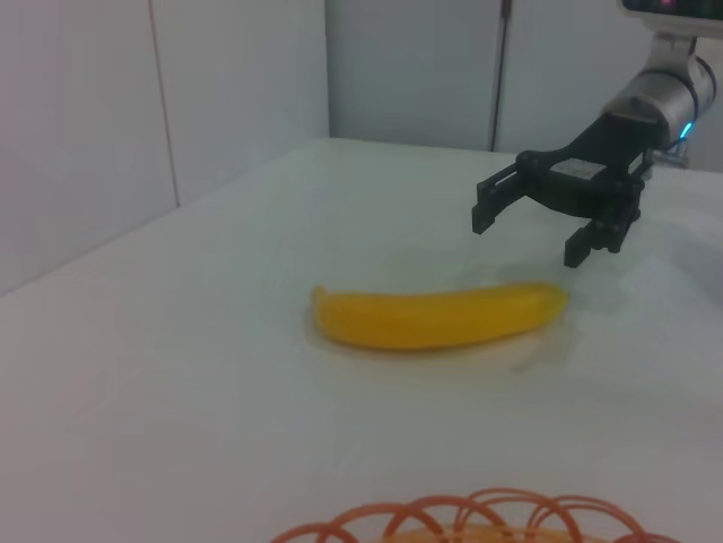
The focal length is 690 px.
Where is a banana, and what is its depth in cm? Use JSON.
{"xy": [437, 315], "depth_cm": 46.2}
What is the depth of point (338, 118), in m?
1.051
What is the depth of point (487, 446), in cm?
37.7
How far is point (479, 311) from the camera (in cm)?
46.9
